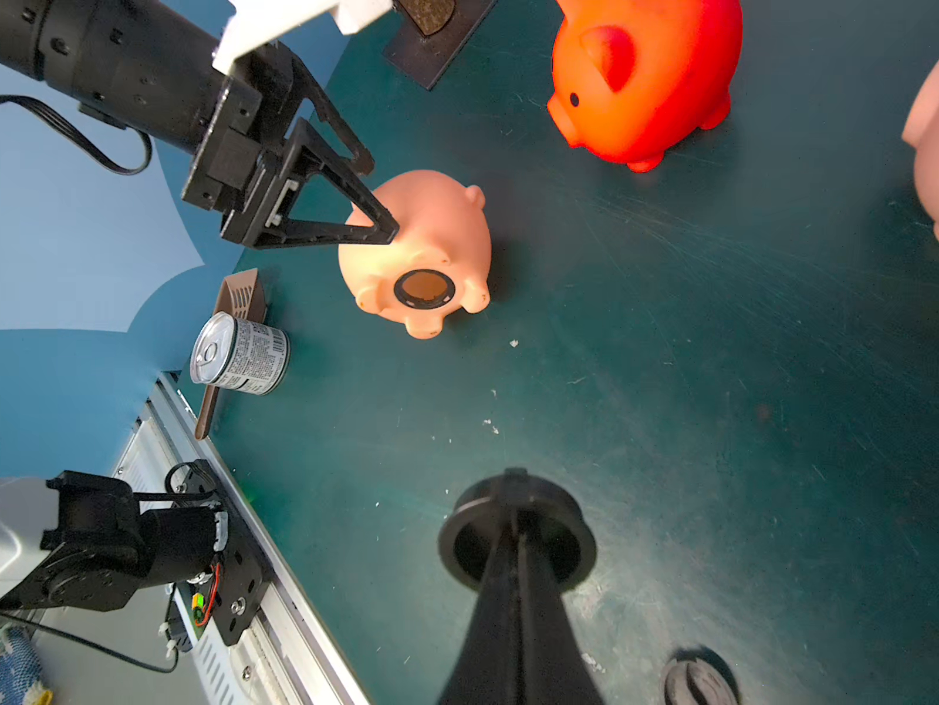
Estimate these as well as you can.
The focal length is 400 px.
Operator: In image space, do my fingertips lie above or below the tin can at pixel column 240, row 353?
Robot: In the picture, the fingertips are below the tin can at pixel column 240, row 353.
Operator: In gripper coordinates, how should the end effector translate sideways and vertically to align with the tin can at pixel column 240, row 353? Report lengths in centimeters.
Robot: Move 28.2 centimeters to the left and 11.3 centimeters down.
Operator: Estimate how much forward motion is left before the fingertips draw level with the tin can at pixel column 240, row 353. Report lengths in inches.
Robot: Something like 11.7 inches.
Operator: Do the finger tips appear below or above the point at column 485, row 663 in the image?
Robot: In the image, the finger tips are above the point at column 485, row 663.
